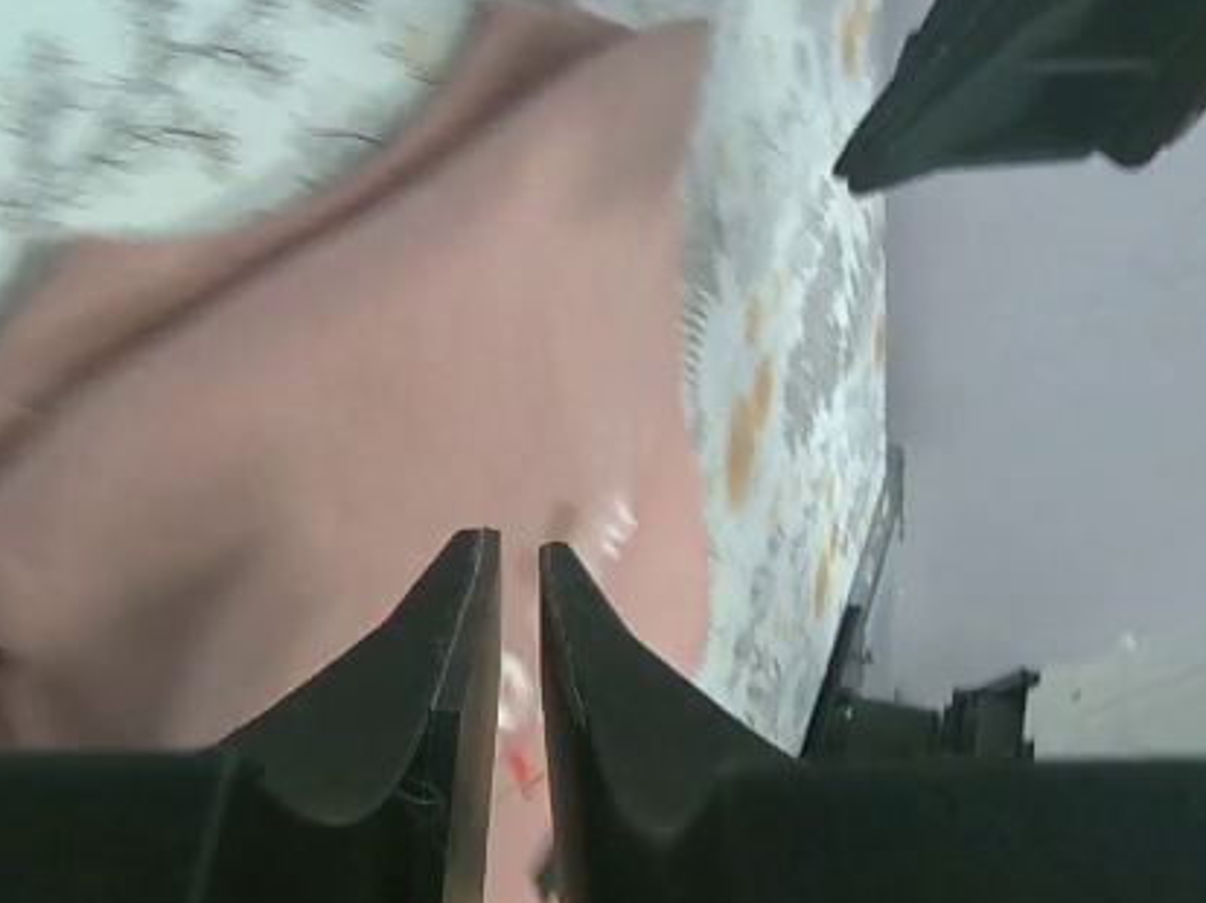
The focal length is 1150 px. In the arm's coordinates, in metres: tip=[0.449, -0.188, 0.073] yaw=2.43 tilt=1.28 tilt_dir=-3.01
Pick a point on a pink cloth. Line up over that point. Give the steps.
Pink cloth: at (205, 458)
Spot straight below the gripper: (299, 535)
Offset right in the picture ≈ -0.017 m
Offset up in the picture ≈ 0.013 m
Picture right, in the arm's axes = (cos(yaw), sin(yaw)) = (cos(2.43), sin(2.43)) = (-0.757, 0.653)
Picture up, in the arm's axes = (-sin(yaw), cos(yaw)) = (-0.653, -0.757)
Move = offset right × picture right + offset up × picture up = -0.017 × (-0.757, 0.653) + 0.013 × (-0.653, -0.757) = (0.004, -0.021) m
New position = tip + move = (0.449, -0.188) + (0.004, -0.021) = (0.453, -0.209) m
Distance to move = √(0.004² + (-0.021)²) = 0.021 m
Lined up before the move (within 0.02 m)? 0.021 ≥ 0.02, so no
